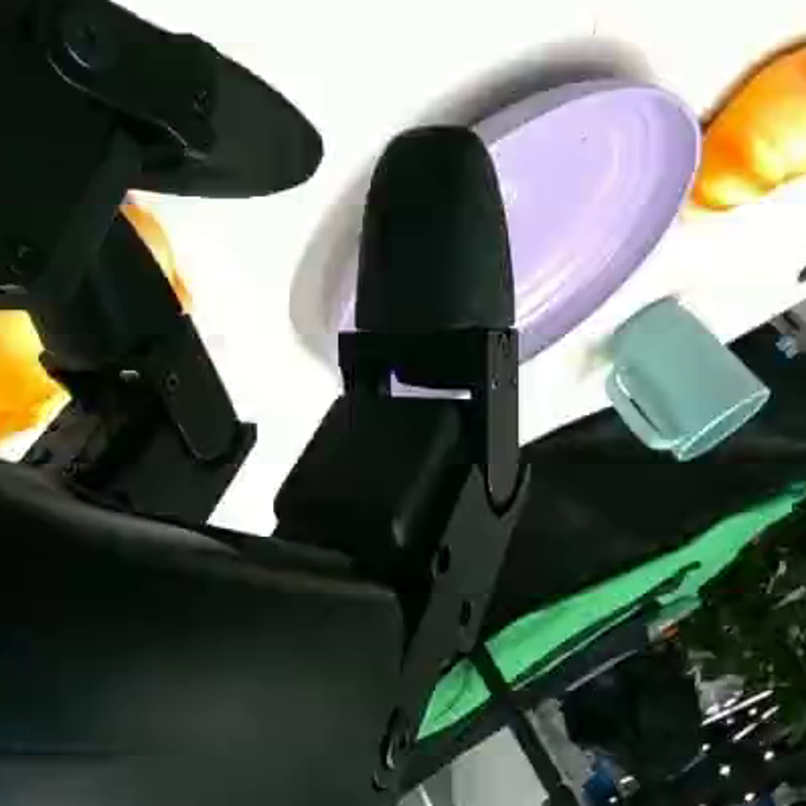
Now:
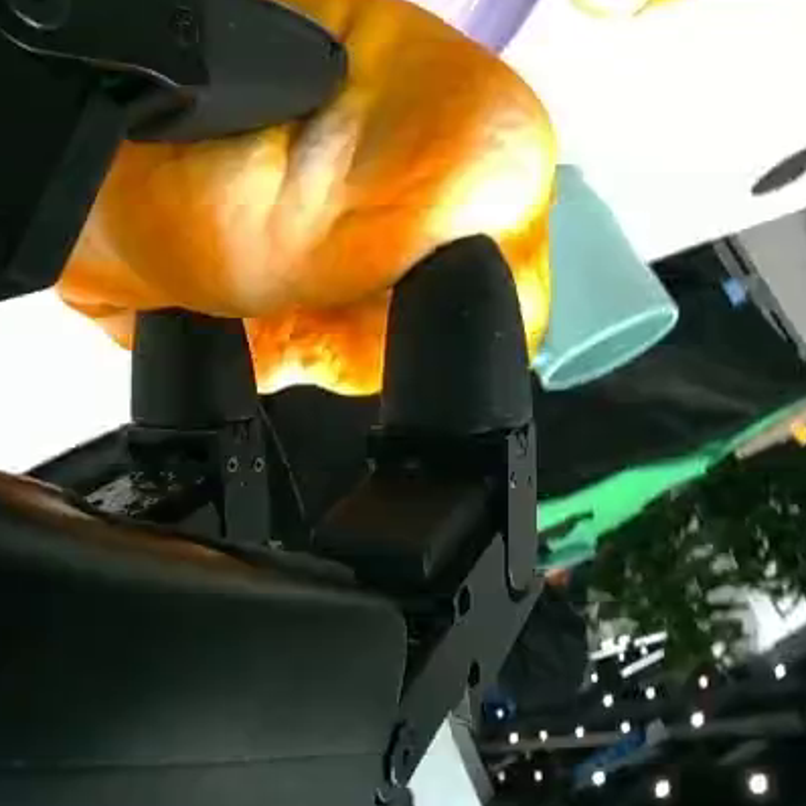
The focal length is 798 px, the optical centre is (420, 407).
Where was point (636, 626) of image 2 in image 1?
[743, 682]
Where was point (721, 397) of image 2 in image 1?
[798, 443]
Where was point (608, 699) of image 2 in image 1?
[725, 768]
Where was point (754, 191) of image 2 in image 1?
[800, 279]
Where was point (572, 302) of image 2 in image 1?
[691, 396]
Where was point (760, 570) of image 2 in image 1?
out of view
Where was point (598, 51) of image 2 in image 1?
[687, 228]
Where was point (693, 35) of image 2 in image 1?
[747, 202]
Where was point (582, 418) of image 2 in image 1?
[677, 480]
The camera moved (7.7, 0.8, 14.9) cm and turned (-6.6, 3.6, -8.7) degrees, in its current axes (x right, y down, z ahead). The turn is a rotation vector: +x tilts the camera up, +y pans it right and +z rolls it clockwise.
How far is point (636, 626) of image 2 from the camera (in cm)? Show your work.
Match in image 1: (743, 682)
Lens distortion: small
Corrected for the turn = (743, 682) rotated by (6.6, -3.6, 8.7) degrees = (641, 617)
Parallax in y = 617 - 626 = -9 px, too small to triangulate
Depth: about 426.1 cm
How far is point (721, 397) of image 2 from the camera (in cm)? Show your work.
Match in image 1: (798, 443)
Lens distortion: small
Corrected for the turn = (798, 443) rotated by (6.6, -3.6, 8.7) degrees = (735, 403)
Parallax in x = 735 - 721 = 14 px
Pixels from centre = 735 - 420 = 315 px
Depth = (focal length * move right - pixels from centre * move ahead) / parallax = (798 * 7.7 - 315 * 14.9) / 14 = (6144.6 - 4693.5) / 14 = 1451.1 / 14 = 103.6 cm
